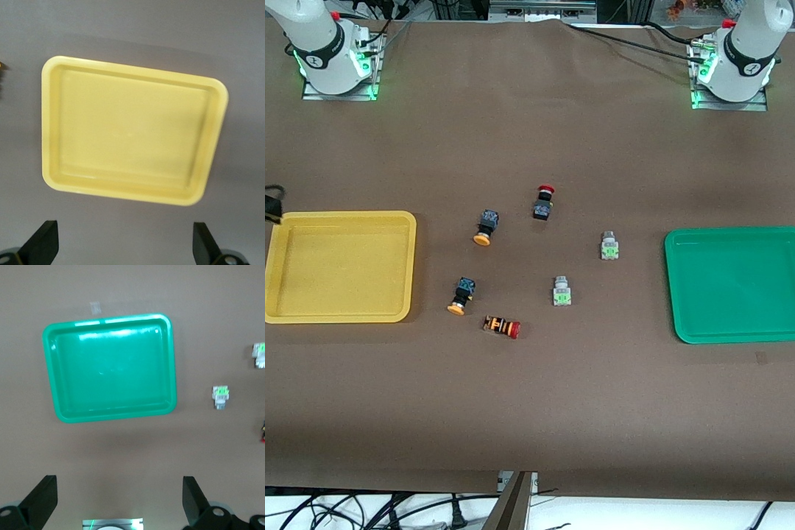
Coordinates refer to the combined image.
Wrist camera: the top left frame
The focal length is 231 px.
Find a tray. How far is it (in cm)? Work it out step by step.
Position in the image: (130, 131)
Edges: (41, 120), (216, 145)
Span in the image = sqrt((216 - 41)^2 + (145 - 120)^2) = 177 px
True span ≈ 33.6 cm
Distance from the camera = focal length * true span / span in the image = 231 * 33.6 / 177 = 43.9 cm
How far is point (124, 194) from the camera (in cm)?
48.1
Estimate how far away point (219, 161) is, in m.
0.479
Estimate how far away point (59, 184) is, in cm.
47.4
